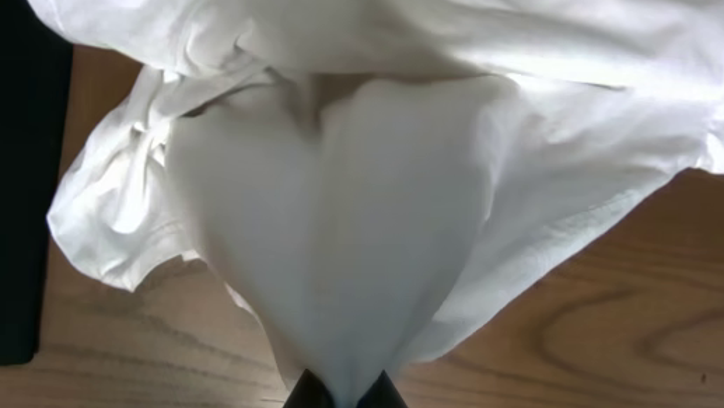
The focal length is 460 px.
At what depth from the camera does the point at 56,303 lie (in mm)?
295

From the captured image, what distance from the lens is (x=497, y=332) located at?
0.34 m

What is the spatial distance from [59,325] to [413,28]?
303mm

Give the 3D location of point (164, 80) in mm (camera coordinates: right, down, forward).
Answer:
(-125, -78, 284)

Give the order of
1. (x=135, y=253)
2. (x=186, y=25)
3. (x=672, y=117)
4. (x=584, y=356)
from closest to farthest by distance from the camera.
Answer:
(x=186, y=25)
(x=135, y=253)
(x=672, y=117)
(x=584, y=356)

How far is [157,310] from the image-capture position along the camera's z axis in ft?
1.00

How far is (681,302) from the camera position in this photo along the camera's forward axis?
0.37m

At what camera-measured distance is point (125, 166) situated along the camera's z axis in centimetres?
28.0

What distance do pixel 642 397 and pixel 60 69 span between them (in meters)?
0.49

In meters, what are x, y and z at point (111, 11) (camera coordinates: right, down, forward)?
(-0.151, -0.116, 0.270)

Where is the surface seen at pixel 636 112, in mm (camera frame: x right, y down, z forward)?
(186, -61, 315)

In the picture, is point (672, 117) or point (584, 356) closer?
point (672, 117)

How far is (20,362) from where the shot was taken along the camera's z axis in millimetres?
288

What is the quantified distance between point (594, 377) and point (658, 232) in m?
0.12

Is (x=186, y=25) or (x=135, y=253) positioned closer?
(x=186, y=25)

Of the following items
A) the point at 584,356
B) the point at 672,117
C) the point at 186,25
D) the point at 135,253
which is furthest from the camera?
the point at 584,356

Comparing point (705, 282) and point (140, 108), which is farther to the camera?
point (705, 282)

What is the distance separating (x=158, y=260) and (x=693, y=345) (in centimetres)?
41.8

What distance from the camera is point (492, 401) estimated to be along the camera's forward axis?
0.34 metres

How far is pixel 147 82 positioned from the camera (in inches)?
11.11

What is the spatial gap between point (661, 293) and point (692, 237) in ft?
0.17

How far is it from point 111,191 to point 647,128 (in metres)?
0.36

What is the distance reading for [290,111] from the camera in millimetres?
275
